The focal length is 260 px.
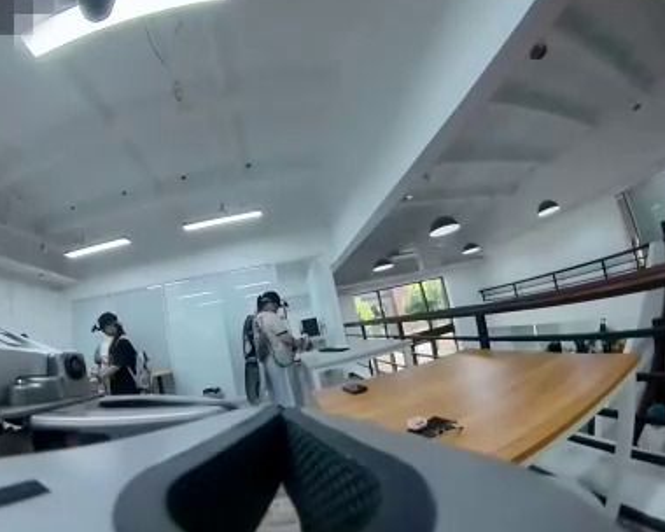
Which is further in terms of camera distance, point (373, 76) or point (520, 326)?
point (520, 326)

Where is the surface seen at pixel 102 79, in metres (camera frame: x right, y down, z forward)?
(-2.186, -1.932, 1.735)

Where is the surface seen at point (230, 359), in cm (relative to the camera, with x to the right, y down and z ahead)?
(-179.7, 167.3, 429.3)

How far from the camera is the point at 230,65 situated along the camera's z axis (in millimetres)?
2269

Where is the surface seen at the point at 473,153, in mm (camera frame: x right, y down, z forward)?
(2811, -2220, 4864)

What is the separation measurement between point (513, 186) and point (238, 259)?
6.638 m

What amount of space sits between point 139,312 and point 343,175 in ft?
14.359

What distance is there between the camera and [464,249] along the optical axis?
6.392 m

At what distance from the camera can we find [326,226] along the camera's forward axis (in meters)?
5.345

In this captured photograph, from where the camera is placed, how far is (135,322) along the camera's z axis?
13.305 ft

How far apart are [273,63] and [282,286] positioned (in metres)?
3.666

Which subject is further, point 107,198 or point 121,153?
point 107,198

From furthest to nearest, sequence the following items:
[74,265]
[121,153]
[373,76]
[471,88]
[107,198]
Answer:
[74,265], [107,198], [121,153], [373,76], [471,88]

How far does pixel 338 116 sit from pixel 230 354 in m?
4.190

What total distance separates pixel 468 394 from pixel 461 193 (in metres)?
5.979

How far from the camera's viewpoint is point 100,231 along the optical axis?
13.019 ft

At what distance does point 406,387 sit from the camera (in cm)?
108.0

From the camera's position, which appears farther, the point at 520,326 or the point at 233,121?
the point at 520,326

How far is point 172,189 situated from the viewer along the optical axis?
3.834 metres

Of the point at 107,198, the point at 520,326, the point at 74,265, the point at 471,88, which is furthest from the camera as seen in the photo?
the point at 520,326

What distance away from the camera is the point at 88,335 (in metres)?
3.737

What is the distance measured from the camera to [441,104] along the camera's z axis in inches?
62.91

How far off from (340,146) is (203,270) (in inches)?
128.59
